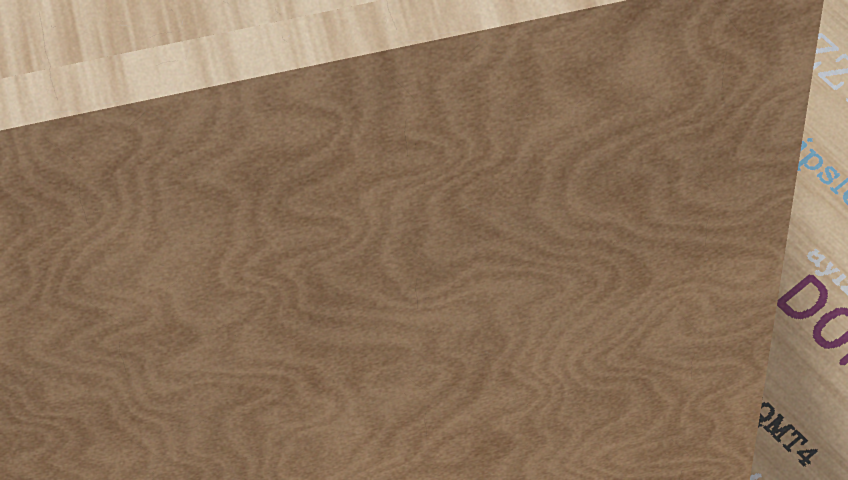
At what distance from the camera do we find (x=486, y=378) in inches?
25.08

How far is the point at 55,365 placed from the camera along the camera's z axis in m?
0.589

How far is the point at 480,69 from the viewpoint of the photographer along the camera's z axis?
531 mm

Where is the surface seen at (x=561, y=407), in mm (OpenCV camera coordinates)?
(30, 37, 658)

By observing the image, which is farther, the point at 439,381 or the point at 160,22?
the point at 439,381

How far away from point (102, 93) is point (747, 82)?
0.402 feet

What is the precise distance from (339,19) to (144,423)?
0.131 meters

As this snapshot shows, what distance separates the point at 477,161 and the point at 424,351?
73 millimetres

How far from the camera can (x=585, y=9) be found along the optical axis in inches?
20.53

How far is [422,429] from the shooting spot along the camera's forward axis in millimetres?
651

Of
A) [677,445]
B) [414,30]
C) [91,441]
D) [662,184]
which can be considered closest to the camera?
[414,30]

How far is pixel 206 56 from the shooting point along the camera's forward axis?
51.9 cm

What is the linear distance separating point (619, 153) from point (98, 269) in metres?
0.101

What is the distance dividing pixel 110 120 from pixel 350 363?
0.381ft

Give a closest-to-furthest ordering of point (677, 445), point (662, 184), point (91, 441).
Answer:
point (662, 184), point (91, 441), point (677, 445)

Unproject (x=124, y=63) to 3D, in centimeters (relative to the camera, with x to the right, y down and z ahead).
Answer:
(-5.2, -3.1, 51.9)

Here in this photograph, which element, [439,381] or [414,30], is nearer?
[414,30]

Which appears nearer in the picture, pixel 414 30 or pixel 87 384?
pixel 414 30

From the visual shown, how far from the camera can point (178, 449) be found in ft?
2.077

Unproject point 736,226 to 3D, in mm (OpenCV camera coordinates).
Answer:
(63, -3, 603)

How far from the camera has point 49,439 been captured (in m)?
0.616

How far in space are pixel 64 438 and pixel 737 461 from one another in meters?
0.173

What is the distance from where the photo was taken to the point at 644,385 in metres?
0.658
